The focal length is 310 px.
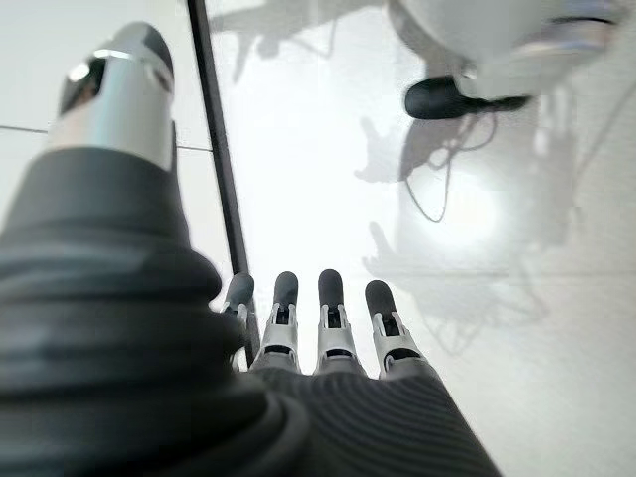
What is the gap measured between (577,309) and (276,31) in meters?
0.771

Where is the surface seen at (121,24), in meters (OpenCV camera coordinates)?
(-0.277, -0.311, 0.508)

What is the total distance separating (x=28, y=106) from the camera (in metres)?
0.386

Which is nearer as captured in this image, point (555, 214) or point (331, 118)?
point (555, 214)

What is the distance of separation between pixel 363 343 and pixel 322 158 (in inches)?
16.51

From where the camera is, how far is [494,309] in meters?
0.595

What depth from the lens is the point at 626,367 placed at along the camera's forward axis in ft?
1.741

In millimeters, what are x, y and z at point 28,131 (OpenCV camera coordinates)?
(-321, -106, 384)

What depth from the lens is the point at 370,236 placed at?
2.163 feet

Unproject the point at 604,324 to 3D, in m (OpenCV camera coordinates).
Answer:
(0.513, 0.173, 0.534)

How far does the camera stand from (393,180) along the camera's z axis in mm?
626

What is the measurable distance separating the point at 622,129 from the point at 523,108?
13.8 centimetres

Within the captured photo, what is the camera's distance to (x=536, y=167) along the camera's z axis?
0.540m

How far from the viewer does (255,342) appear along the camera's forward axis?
777mm

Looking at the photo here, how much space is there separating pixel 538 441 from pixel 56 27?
3.392 feet

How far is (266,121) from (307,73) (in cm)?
13.4

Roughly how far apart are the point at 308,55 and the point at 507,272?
57.1cm

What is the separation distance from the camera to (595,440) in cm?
56.6

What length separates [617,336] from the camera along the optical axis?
52.9cm
